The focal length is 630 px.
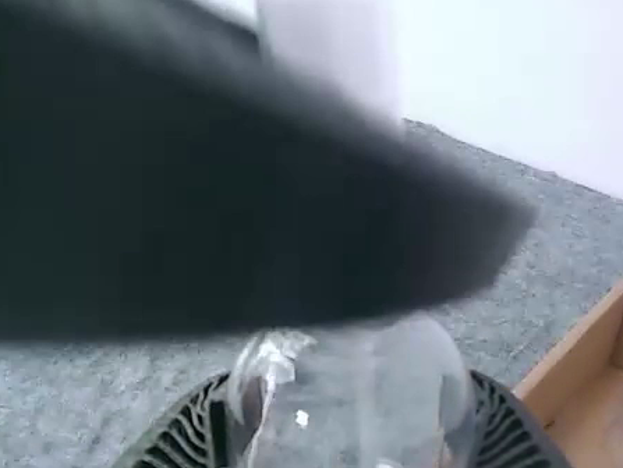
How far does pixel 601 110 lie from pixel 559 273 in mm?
150

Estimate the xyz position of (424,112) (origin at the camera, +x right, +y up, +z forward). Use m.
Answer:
(0.098, 0.106, 0.542)

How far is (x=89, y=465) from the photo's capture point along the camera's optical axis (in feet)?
0.89

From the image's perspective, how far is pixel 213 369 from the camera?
0.31 m

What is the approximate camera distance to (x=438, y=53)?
51.0 cm

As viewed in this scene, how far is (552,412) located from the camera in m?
0.28

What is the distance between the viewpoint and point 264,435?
0.10m

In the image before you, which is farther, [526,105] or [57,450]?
[526,105]

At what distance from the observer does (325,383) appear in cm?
9.5

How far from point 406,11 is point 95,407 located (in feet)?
1.25

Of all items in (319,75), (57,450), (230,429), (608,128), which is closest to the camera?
(319,75)

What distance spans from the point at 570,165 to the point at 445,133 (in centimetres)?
10.6

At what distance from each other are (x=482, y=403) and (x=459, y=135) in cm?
44.3

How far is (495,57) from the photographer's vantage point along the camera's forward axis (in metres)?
0.48

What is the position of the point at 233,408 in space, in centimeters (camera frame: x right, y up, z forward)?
(-1.3, -2.9, 10.7)

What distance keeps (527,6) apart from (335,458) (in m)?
0.43

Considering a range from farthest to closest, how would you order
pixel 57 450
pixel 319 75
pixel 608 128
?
pixel 608 128 → pixel 57 450 → pixel 319 75

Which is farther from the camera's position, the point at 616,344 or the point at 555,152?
the point at 555,152

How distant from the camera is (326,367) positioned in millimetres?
95

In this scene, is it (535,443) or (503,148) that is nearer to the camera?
(535,443)

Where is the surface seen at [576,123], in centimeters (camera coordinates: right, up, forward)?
(19.9, 8.4, 45.9)

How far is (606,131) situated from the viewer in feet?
1.47

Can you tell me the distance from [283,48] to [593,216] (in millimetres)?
391
